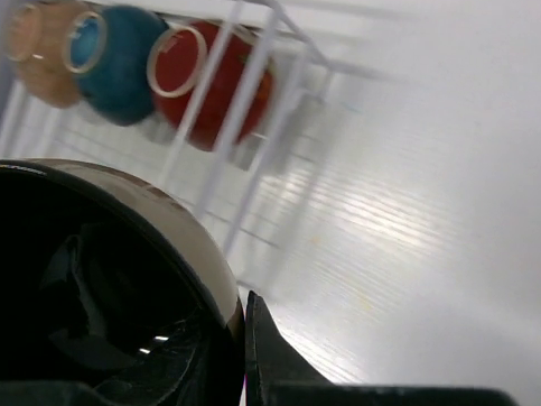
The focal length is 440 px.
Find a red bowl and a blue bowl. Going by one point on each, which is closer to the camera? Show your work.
Red bowl: at (179, 53), depth ≈ 36.0 cm
Blue bowl: at (110, 44), depth ≈ 41.0 cm
Depths: 36.0 < 41.0
Closer: red bowl
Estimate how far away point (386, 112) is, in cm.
37.3
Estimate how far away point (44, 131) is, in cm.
64.6
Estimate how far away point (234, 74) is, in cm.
35.6
